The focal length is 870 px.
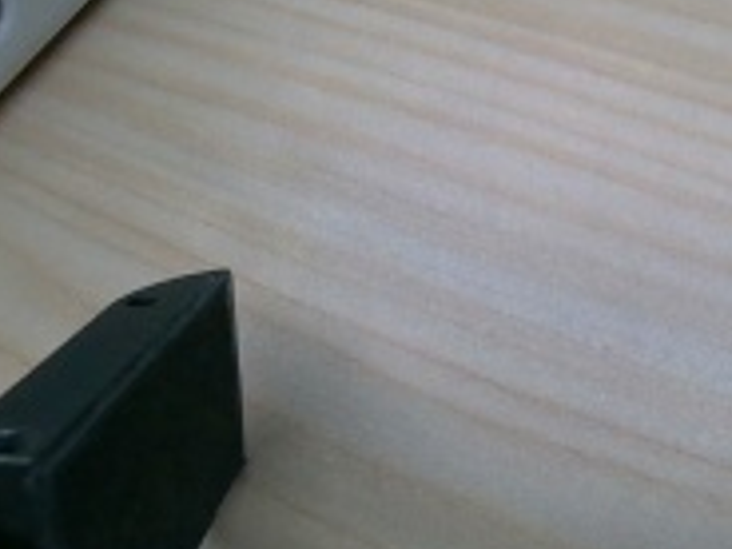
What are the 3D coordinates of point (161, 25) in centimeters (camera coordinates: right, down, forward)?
(-3.1, -3.8, 13.9)

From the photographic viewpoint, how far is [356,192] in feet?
0.394

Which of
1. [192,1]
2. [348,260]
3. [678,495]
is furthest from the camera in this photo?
[192,1]

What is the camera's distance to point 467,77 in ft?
0.414

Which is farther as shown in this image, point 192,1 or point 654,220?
point 192,1

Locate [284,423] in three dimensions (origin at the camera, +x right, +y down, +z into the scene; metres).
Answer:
(-0.009, 0.018, 0.107)

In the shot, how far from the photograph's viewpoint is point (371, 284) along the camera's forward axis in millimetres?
113

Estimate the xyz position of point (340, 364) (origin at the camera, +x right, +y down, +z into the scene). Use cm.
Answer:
(-0.3, 1.1, 10.9)

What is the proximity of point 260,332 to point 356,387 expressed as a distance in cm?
1.5

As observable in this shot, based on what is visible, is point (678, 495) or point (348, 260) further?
point (348, 260)

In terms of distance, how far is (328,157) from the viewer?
123mm

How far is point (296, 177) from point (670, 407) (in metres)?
0.059

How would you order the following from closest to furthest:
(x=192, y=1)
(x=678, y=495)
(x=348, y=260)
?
(x=678, y=495)
(x=348, y=260)
(x=192, y=1)

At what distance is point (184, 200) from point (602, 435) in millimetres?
64

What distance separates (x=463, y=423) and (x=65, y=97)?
7.7cm

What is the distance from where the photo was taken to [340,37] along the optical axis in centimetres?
13.3

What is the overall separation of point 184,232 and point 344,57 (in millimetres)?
35

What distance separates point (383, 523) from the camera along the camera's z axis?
99 millimetres

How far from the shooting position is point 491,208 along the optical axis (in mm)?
115

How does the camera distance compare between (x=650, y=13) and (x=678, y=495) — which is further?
(x=650, y=13)

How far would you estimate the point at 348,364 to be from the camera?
0.357ft

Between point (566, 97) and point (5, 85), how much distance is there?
83mm

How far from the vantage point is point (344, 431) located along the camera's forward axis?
0.345 feet
